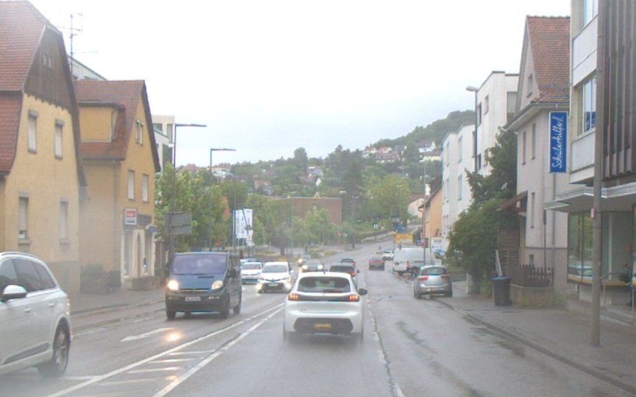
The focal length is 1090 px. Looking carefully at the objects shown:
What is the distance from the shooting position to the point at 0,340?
12.7m

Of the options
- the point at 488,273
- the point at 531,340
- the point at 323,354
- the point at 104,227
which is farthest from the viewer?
the point at 104,227

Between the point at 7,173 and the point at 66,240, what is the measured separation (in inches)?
307

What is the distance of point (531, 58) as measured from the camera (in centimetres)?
4933

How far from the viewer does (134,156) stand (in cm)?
5780

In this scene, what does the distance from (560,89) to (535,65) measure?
74.6 inches

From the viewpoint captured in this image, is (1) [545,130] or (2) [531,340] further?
(1) [545,130]

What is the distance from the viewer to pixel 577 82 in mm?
37181

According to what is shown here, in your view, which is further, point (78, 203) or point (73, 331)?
point (78, 203)

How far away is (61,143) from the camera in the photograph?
43.7 meters

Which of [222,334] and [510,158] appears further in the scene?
[510,158]

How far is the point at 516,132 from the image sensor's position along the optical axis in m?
53.1

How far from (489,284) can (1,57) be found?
958 inches

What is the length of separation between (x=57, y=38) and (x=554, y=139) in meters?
19.4

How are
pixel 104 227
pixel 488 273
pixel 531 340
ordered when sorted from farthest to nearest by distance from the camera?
pixel 104 227 > pixel 488 273 > pixel 531 340

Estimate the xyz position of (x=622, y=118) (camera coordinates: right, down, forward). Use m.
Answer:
(8.08, -2.00, 29.11)

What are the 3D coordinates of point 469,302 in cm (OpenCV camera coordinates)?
(678, 442, 4847)

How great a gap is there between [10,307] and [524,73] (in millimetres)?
40336

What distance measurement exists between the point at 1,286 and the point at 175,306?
18.0 meters

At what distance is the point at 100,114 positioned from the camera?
55325 mm

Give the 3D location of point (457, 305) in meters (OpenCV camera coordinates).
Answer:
(5.70, 4.17, 44.26)

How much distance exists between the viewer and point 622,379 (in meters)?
15.6

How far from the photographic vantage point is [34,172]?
4032 centimetres
